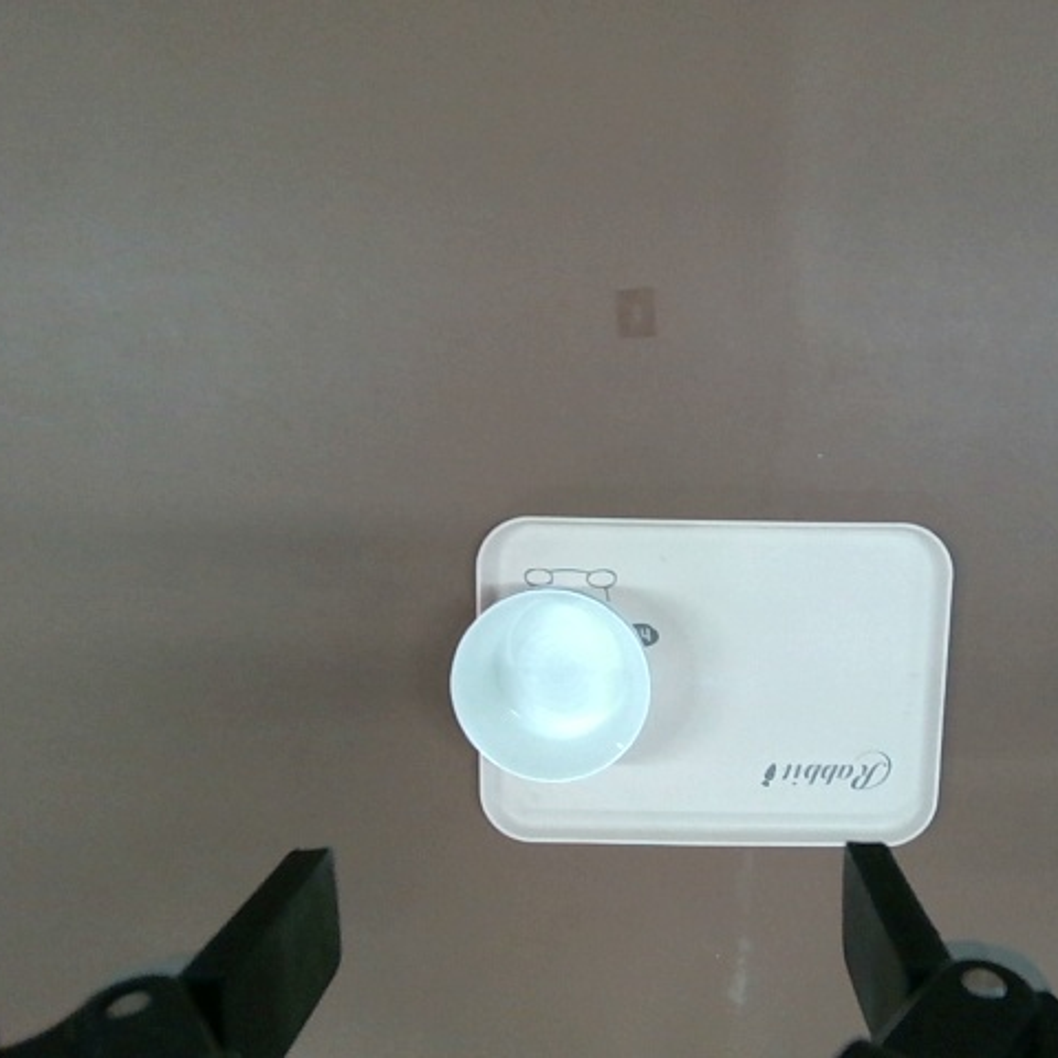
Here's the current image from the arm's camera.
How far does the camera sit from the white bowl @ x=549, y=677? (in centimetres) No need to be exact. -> 55 centimetres
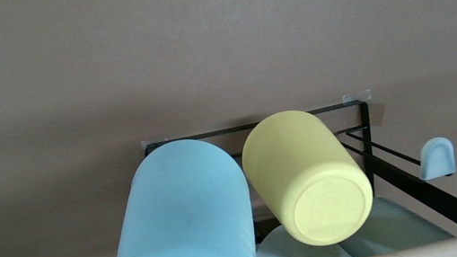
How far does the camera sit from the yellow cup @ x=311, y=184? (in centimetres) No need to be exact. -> 20 centimetres
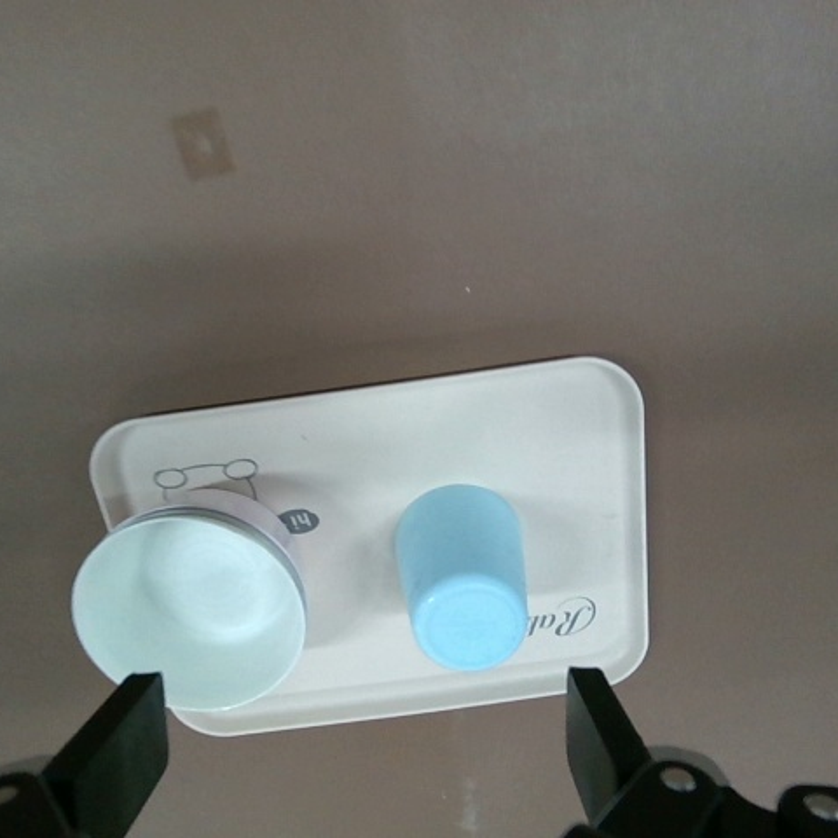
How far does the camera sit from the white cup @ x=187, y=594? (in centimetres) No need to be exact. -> 39 centimetres
